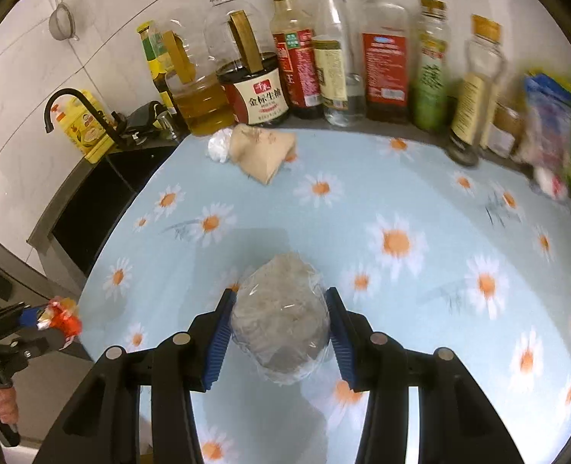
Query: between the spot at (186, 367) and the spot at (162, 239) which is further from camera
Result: spot at (162, 239)
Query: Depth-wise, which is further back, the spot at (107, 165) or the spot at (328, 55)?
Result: spot at (107, 165)
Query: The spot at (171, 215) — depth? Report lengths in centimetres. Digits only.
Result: 29
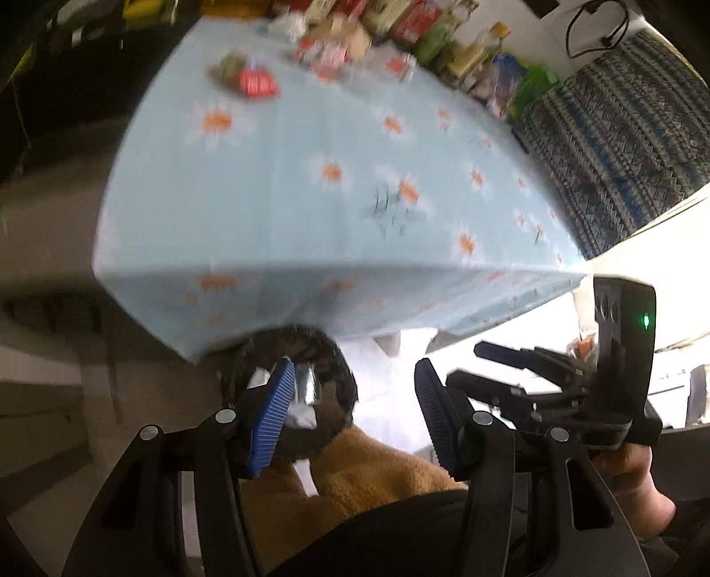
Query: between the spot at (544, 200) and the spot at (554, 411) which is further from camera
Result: spot at (544, 200)
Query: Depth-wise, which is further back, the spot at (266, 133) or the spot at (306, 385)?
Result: spot at (306, 385)
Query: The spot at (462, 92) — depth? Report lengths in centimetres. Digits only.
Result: 45
